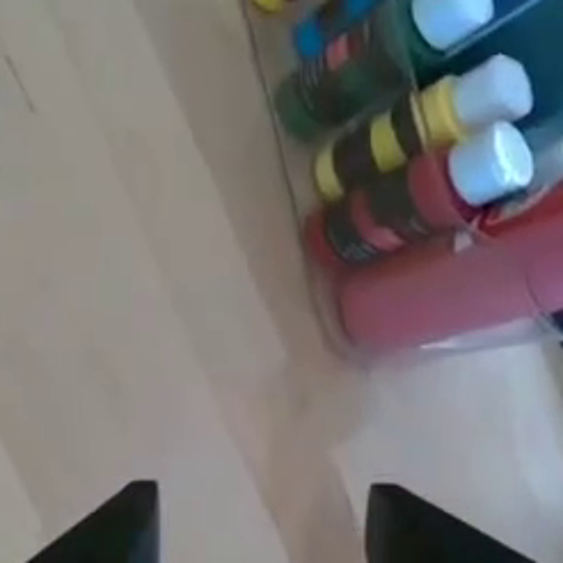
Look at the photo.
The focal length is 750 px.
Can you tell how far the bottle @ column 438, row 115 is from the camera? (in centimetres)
31.6 cm
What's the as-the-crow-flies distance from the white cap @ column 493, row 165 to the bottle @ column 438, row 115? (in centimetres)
4.4 cm
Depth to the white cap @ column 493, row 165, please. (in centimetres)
28.7 cm
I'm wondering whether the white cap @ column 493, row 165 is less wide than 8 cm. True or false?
true
